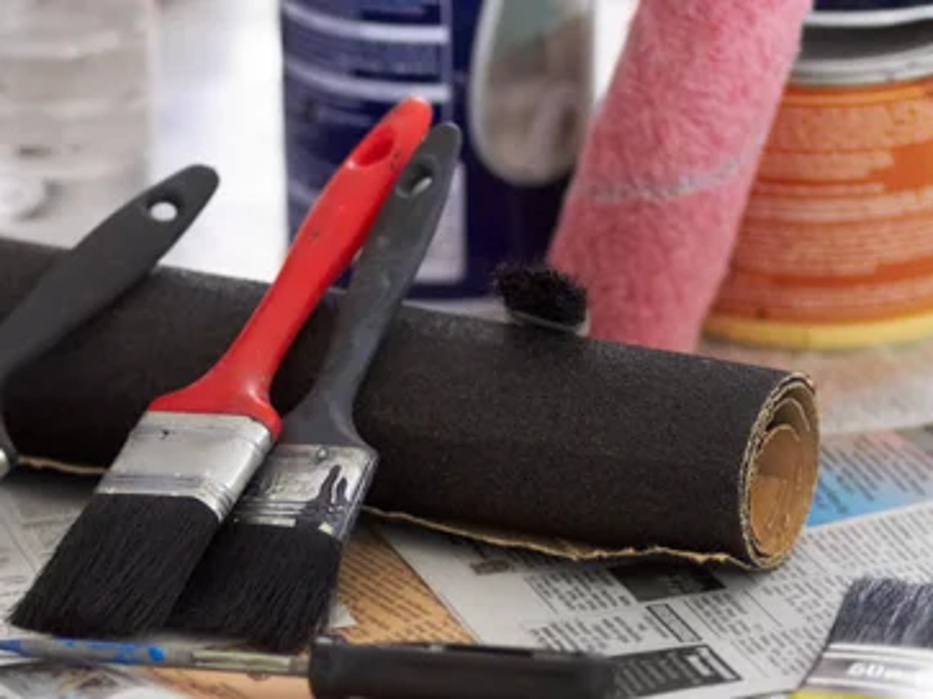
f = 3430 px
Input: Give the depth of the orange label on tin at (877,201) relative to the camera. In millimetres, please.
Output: 1281 millimetres
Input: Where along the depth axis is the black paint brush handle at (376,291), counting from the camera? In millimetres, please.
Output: 1167 millimetres
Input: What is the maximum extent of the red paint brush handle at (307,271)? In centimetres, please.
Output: 12.8 centimetres
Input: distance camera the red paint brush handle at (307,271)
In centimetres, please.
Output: 117.3 centimetres
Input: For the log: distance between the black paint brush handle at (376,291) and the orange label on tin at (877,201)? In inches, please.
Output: 8.9 inches
